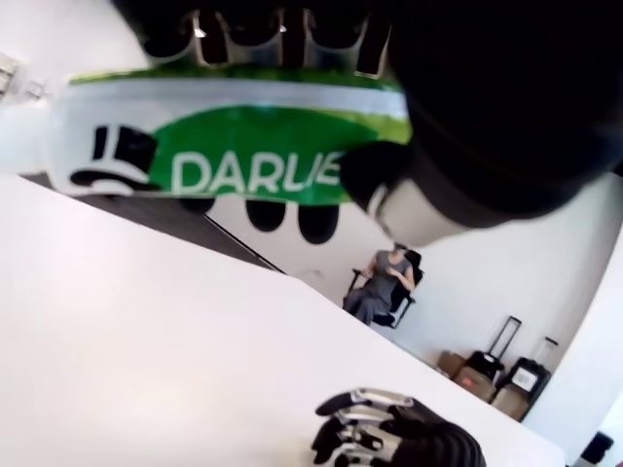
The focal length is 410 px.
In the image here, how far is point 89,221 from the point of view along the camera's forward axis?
546mm

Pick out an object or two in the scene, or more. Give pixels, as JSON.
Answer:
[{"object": "tube", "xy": [223, 160]}]

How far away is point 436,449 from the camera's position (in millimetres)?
209

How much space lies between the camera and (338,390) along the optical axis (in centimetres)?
45.3

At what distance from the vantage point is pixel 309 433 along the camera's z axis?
325 mm

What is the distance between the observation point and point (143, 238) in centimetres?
63.4

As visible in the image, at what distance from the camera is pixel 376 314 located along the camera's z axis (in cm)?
420.0
